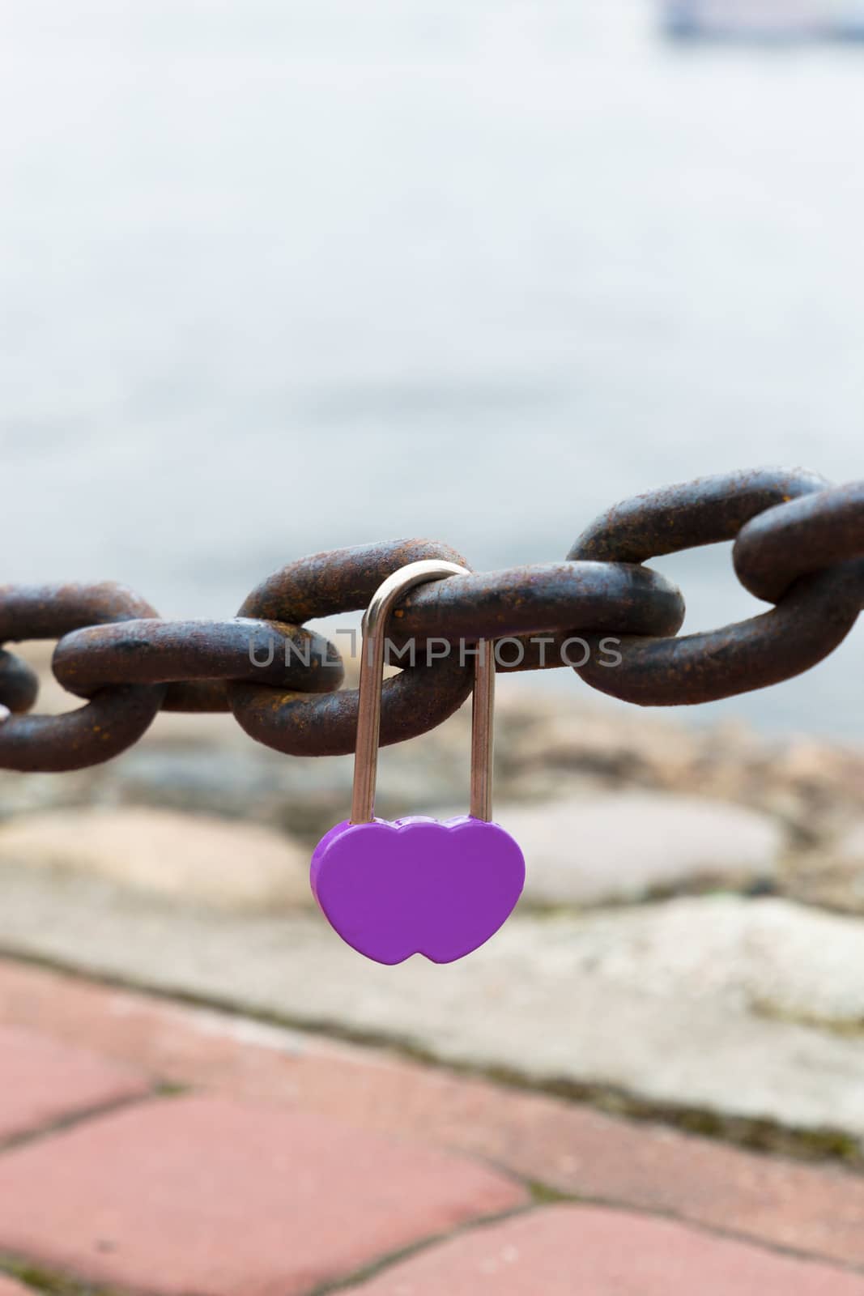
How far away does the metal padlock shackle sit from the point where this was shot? 52.2 centimetres
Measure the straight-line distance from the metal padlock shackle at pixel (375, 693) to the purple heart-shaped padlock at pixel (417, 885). 5.2 centimetres
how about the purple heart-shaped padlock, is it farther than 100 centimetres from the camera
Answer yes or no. no
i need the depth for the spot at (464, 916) 54.3 centimetres
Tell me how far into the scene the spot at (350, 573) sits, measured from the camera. 53.1 centimetres
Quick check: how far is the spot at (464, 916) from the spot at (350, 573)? 9.1 centimetres
